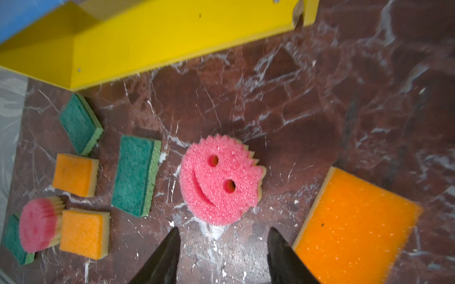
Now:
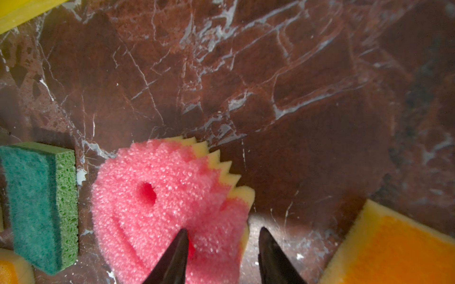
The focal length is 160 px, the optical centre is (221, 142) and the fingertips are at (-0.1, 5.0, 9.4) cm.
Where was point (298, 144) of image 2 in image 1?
[295, 138]
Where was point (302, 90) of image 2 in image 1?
[297, 111]
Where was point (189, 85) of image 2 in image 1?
[238, 107]
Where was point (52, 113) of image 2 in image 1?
[151, 119]
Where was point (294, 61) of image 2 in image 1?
[292, 98]
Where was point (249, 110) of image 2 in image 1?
[270, 120]
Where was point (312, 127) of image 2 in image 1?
[302, 129]
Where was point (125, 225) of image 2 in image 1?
[198, 176]
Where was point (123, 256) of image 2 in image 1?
[194, 194]
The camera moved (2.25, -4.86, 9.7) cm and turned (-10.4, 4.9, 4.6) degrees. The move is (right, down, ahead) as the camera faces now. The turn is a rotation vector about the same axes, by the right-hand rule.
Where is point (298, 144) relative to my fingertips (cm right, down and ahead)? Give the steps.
Match in image 1: (295, 138)
Lens distortion: small
Without the rotation = (295, 138) rotated by (10.4, -4.9, -4.6) degrees = (279, 104)
Parallax in y = 104 - 144 = -40 px
Pixels from centre = 104 - 142 = -38 px
Depth = (focal length * move down - pixels from centre * move ahead) / parallax = (160 * (-4.86) - (-38) * 9.7) / (-40) = (-777.6 - (-368.6)) / (-40) = -409 / (-40) = 10.2 cm
Right of the camera = (x - centre x) * depth / focal length = (298 - 221) * 10.2 / 160 = 4.9 cm
Down from the camera = (y - centre y) * depth / focal length = (144 - 142) * 10.2 / 160 = 0.1 cm
Offset = (right, down, depth) - fingertips = (4.9, 0.1, 10.2) - (-0.1, 5.0, 9.4) = (5.0, -4.9, 0.8) cm
Would the fingertips close on that exact spot? no
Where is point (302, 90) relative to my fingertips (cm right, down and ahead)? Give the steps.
Match in image 1: (297, 111)
Lens distortion: small
Without the rotation = (297, 111) rotated by (10.4, -4.9, -4.6) degrees = (281, 75)
Parallax in x = 281 - 302 = -21 px
Pixels from centre = 281 - 221 = 60 px
Depth = (focal length * move right - pixels from centre * move ahead) / parallax = (160 * 2.25 - 60 * 9.7) / (-21) = (360 - 582) / (-21) = -222 / (-21) = 10.6 cm
Right of the camera: about 5.3 cm
Down from the camera: about -3.2 cm
Offset = (right, down, depth) - fingertips = (5.3, -3.2, 10.6) - (-0.1, 5.0, 9.4) = (5.4, -8.2, 1.2) cm
Would the fingertips close on that exact spot? no
